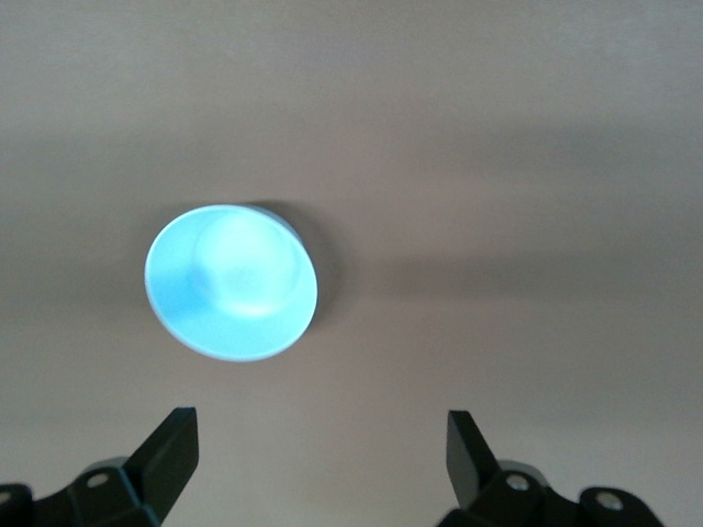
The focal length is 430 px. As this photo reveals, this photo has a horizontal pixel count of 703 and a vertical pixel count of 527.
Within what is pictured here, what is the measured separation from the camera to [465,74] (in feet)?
0.912

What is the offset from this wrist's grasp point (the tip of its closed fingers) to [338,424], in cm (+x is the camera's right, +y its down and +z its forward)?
(-0.3, 8.7, 22.6)

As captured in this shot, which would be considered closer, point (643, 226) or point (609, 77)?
point (609, 77)

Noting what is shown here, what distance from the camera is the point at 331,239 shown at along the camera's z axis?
0.324 m

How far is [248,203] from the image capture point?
1.030 feet

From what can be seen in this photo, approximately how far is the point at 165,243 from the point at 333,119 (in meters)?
0.142

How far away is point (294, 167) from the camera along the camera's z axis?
0.995 feet

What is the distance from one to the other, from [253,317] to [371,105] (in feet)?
0.613

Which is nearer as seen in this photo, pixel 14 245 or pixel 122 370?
pixel 14 245

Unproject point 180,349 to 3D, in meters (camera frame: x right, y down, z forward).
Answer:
(-0.149, 0.072, 0.363)

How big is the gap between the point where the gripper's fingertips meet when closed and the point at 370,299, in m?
0.183

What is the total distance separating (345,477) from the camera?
1.356 ft

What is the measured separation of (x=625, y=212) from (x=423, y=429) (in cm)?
24.7

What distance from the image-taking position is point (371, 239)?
32.3 cm

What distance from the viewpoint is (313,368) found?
0.368 meters

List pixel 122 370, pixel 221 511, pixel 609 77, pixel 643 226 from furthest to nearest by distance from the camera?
pixel 221 511 → pixel 122 370 → pixel 643 226 → pixel 609 77

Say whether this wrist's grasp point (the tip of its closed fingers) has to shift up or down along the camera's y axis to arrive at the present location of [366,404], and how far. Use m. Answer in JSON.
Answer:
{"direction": "down", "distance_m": 0.065}

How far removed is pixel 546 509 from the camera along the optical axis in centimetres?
9.9

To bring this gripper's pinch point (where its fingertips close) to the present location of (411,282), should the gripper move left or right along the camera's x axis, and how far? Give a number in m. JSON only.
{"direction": "right", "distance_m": 0.056}

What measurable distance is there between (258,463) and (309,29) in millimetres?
376

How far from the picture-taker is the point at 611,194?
12.06 inches

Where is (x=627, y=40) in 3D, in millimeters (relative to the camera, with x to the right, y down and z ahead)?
(174, -144, 268)

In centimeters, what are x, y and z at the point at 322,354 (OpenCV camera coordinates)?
(-2.7, 7.6, 36.2)

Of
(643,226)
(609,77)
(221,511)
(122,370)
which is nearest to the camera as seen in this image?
(609,77)

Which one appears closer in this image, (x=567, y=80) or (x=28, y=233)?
(x=567, y=80)

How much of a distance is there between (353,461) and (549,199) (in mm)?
293

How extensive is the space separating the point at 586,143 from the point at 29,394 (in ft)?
1.664
